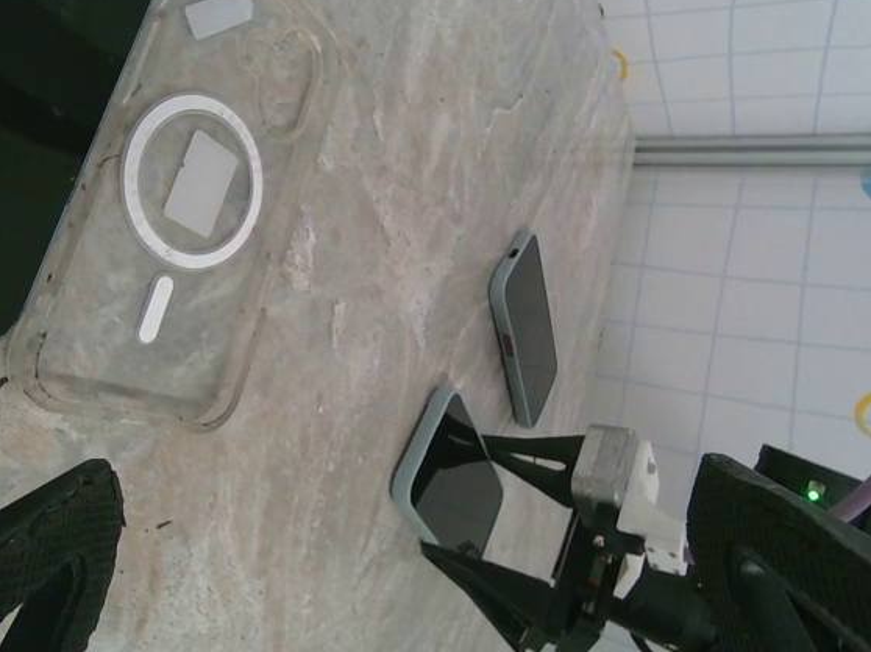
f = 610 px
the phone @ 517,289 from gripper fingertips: 0.338 m
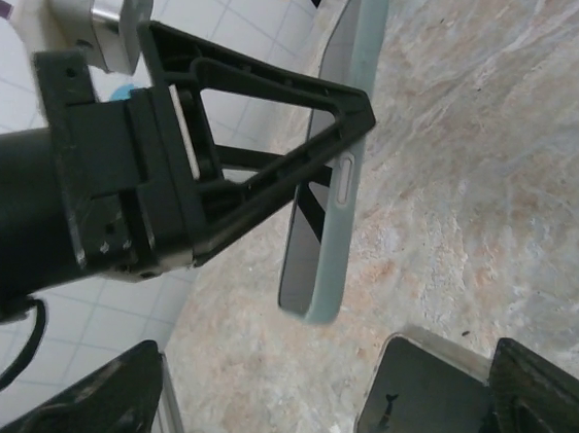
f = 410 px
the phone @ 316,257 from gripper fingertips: 0.054 m
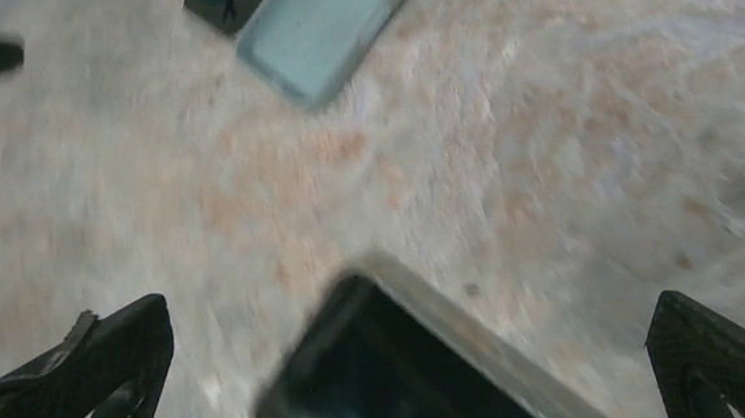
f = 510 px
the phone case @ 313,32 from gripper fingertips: 0.195 m
